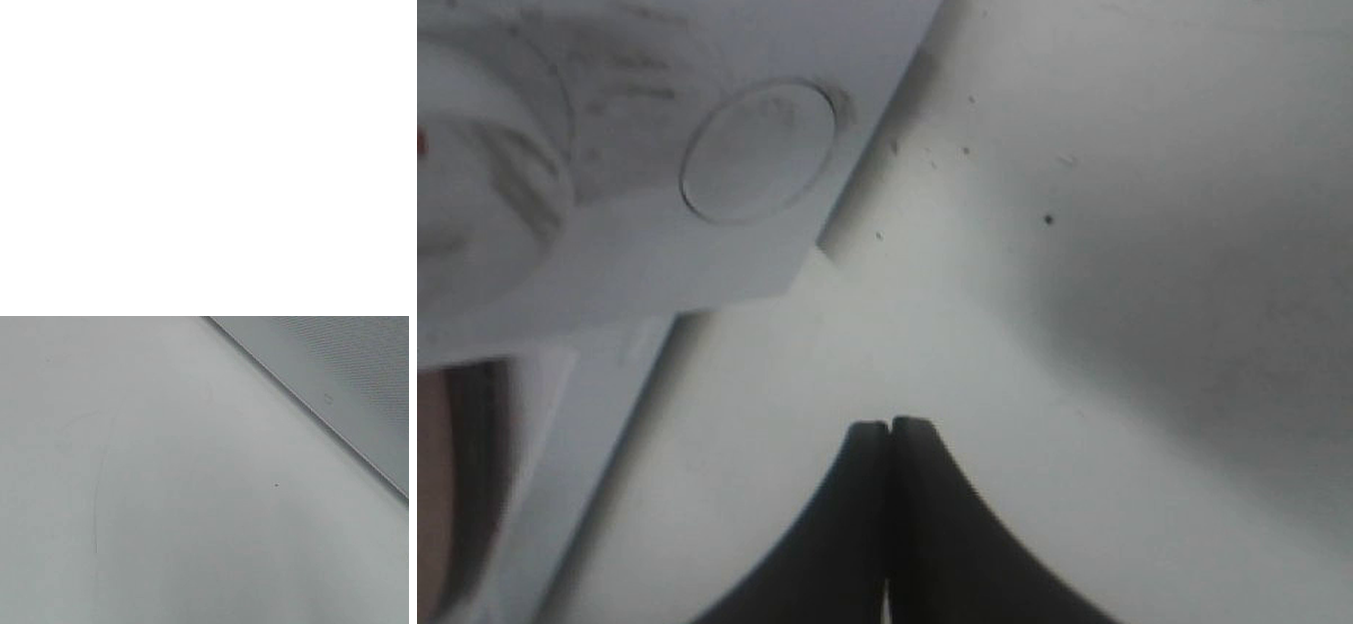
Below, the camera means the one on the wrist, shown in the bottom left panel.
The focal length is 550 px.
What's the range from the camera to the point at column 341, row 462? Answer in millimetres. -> 440
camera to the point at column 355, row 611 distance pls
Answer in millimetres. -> 374
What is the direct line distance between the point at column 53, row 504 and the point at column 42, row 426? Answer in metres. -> 0.078
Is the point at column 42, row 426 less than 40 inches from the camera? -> yes
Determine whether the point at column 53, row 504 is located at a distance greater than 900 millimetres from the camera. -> no
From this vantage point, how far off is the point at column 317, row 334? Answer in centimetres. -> 40.3
